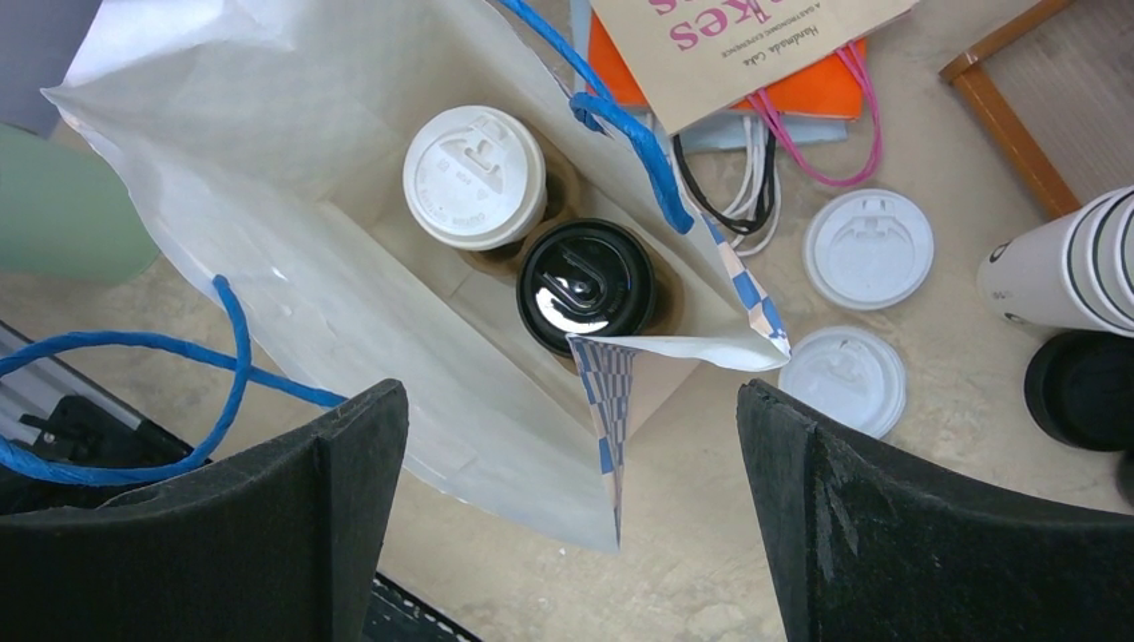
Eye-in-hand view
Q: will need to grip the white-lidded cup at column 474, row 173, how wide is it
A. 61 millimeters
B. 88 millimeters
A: B. 88 millimeters
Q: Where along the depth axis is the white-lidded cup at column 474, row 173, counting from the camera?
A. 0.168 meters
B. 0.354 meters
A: B. 0.354 meters
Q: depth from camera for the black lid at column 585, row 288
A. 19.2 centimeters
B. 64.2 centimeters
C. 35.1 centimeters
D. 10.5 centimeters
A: C. 35.1 centimeters
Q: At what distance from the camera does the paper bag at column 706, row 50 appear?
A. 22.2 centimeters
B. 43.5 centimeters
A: B. 43.5 centimeters
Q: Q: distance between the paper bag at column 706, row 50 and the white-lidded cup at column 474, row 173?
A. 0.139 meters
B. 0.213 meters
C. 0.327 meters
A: B. 0.213 meters
